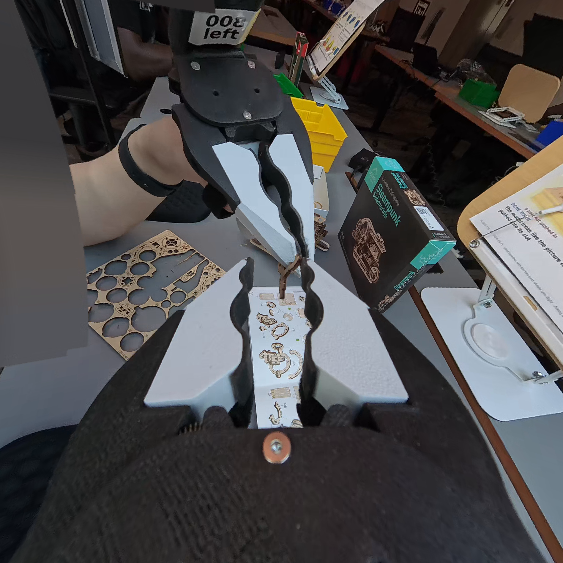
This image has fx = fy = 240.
Is the surface at (x=297, y=64) more in the foreground than the surface at (x=472, y=360)?

No

What's the distance to the surface at (x=457, y=397) from the camera position? A rough figure will do.

Approximately 6cm

Find the depth of the surface at (x=158, y=252). A rough figure will do.

Approximately 39cm

